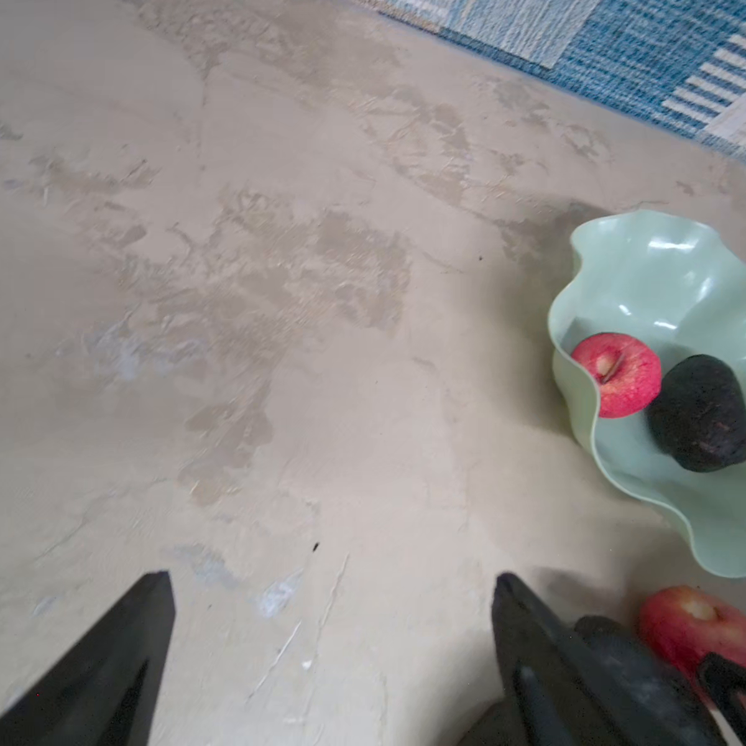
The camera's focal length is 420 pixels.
Q1. Tapping the avocado at <698, 418> on its right edge sends it which way, toward the centre or away from the centre of the image?
A1. Toward the centre

Q2. If the fruit bowl at <661, 286> were knocked straight sideways toward the closer of the photo's left and right edges, which edge would it head for, left or right?
A2. Right

